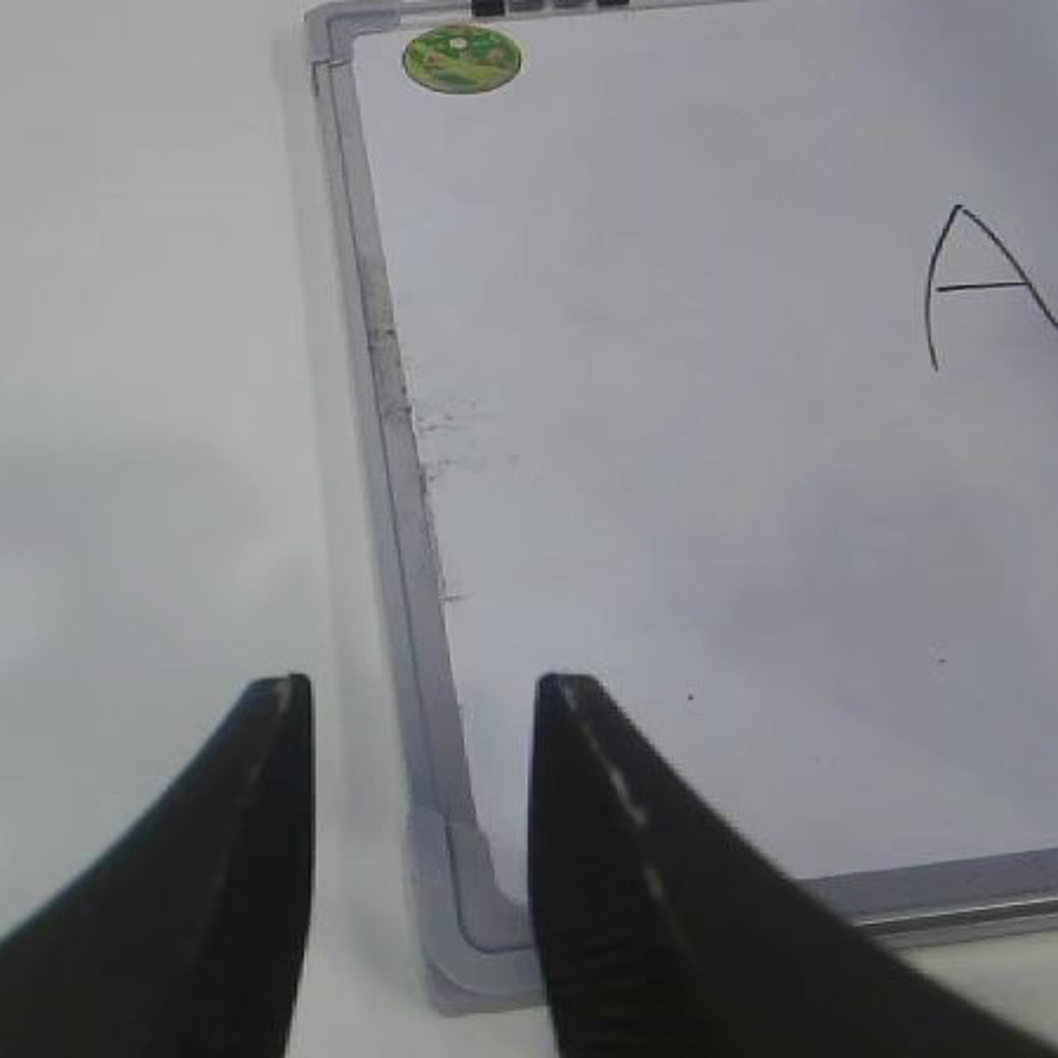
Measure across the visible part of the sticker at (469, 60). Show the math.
True span ~ 5.4 cm
Endpoints: (404, 60), (521, 60)
Apparent span = 521 - 404 = 117 px
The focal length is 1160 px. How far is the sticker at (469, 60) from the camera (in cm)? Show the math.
Depth = focal length * true span / apparent span = 1160 * 5.4 / 117 = 53.5 cm
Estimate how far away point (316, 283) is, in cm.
45.1
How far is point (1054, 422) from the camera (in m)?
0.40
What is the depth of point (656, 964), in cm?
7.1
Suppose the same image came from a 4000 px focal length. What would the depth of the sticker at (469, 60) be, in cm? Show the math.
Depth = focal length * true span / apparent span = 4000 * 5.4 / 117 = 184.6 cm
